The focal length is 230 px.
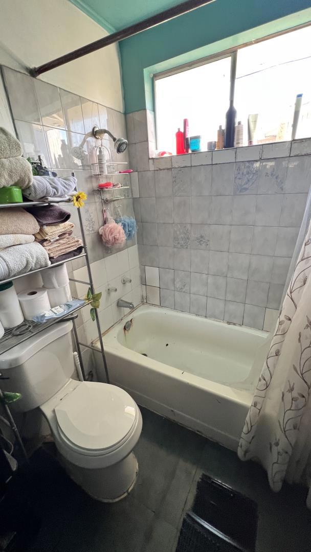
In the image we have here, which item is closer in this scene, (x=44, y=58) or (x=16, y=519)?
(x=16, y=519)

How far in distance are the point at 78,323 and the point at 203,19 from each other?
1.95 meters

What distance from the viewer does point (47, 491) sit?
3.92 feet

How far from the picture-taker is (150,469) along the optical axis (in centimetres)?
126

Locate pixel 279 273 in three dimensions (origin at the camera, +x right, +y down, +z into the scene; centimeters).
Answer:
(84, -2, 154)

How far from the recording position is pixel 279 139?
4.39 ft

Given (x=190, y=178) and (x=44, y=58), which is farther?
(x=190, y=178)

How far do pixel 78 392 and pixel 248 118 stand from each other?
1.85 metres

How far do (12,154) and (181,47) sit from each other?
1297 millimetres

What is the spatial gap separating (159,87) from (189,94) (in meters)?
0.24

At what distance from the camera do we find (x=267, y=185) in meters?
1.40

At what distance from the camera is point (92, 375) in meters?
1.75

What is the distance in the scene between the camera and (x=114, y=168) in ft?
5.40

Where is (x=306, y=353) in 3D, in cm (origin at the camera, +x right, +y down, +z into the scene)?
(58, 30, 87)

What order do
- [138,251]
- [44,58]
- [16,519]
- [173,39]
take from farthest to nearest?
[138,251], [173,39], [44,58], [16,519]

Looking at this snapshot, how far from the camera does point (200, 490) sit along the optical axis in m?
1.16

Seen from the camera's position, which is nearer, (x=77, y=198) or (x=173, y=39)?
(x=77, y=198)

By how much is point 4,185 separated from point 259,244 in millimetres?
1443

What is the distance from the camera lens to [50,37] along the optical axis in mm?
1126

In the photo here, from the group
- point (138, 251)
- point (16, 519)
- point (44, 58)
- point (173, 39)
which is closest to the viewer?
point (16, 519)

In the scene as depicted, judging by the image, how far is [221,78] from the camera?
1471 millimetres

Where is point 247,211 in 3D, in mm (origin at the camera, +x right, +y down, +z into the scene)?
(614, -427, 1508)

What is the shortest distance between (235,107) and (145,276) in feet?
4.56
